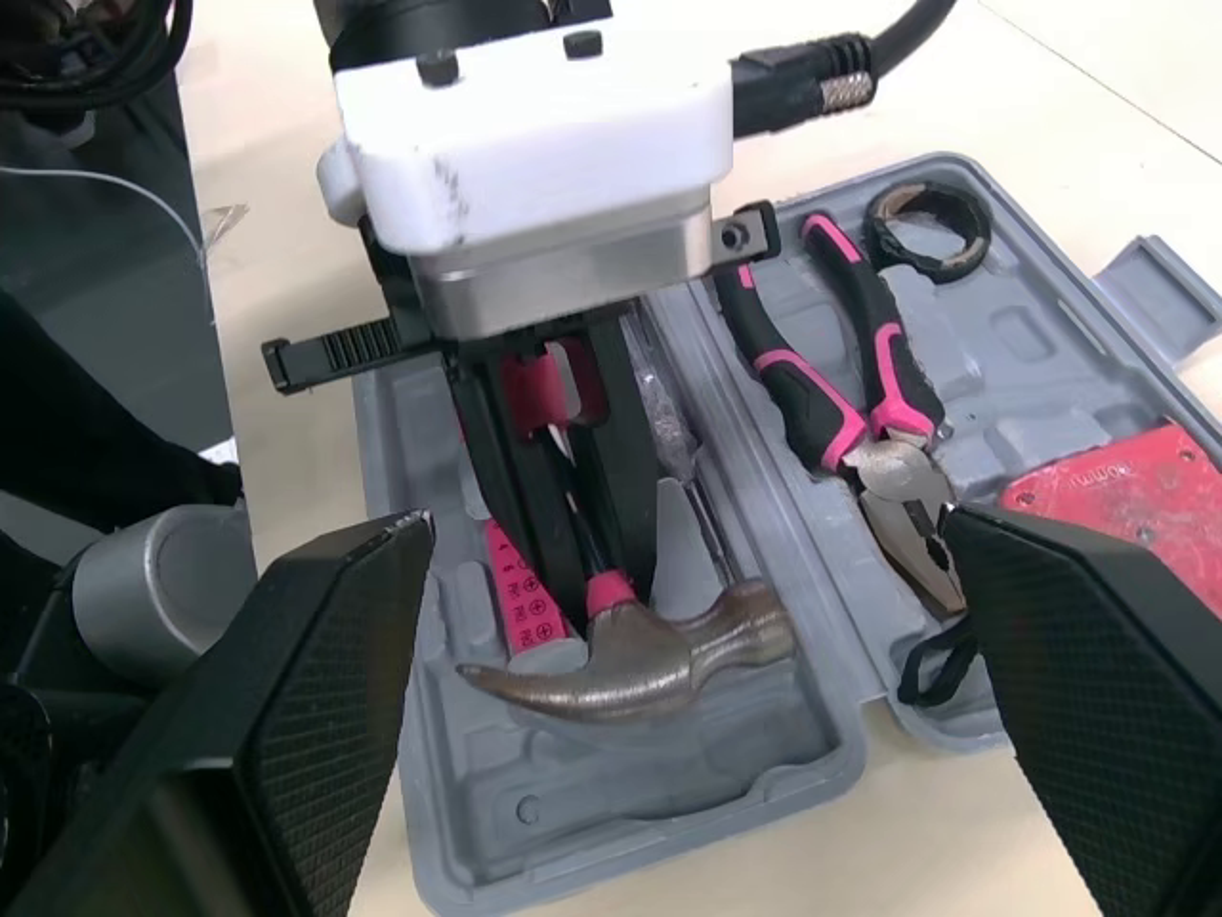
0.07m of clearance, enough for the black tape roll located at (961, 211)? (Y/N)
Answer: Y
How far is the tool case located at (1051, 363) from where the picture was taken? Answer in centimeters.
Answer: about 24.1cm
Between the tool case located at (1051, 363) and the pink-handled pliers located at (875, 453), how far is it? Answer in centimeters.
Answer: about 7.0cm
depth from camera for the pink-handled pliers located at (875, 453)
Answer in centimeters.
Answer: about 22.8cm
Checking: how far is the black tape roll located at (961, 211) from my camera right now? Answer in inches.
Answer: about 11.0in
